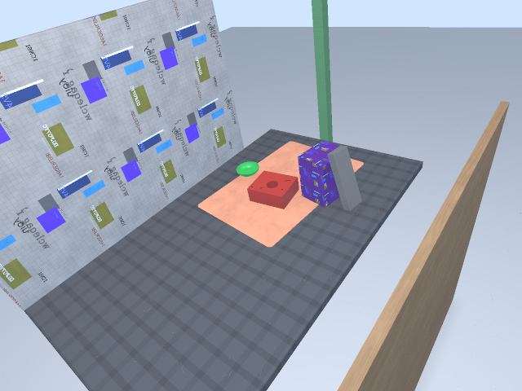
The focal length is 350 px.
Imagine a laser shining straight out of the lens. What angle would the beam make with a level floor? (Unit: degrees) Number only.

37

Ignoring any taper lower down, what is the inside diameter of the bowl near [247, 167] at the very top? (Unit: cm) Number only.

8.2

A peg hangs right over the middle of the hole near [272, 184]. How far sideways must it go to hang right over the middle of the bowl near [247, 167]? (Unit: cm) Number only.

18.4

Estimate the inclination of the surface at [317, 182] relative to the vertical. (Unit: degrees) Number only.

0

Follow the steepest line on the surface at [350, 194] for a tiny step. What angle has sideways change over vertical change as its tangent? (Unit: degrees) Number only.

17

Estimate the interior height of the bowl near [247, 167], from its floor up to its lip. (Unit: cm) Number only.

1.8

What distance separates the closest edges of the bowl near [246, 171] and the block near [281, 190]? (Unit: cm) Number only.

5.4

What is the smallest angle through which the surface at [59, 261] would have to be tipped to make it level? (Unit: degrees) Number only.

90

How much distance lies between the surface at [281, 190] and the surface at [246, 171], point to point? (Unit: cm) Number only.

24.1

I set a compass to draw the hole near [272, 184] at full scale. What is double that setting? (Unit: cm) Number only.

3.9

